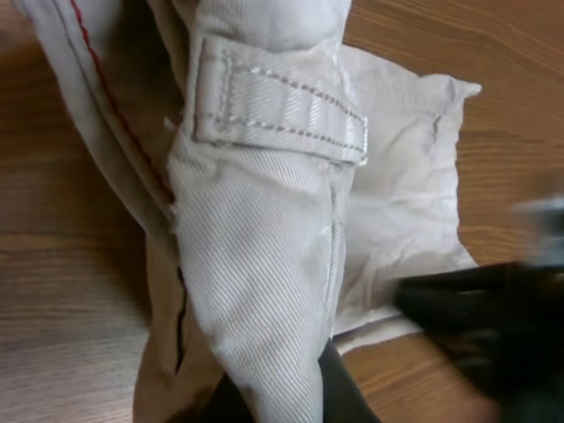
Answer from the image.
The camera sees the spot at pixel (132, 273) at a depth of 11 inches.
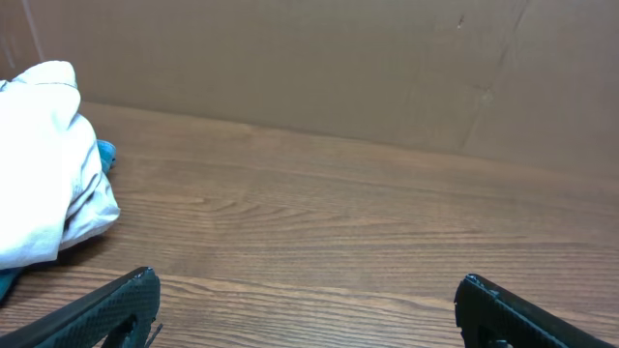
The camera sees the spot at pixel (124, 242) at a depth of 12 inches.
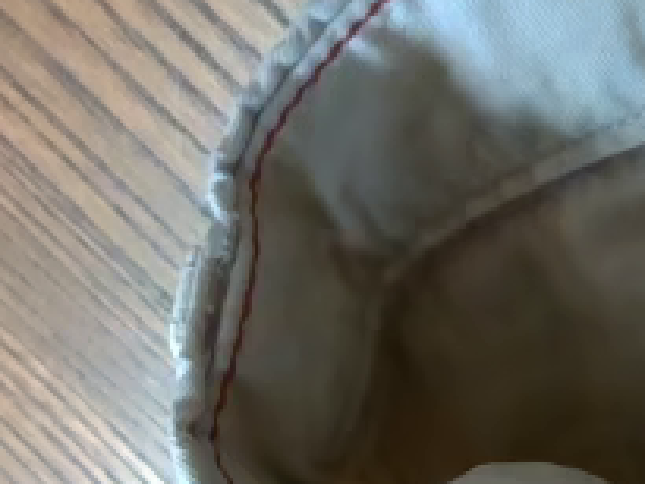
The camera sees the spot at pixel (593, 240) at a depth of 5 inches.
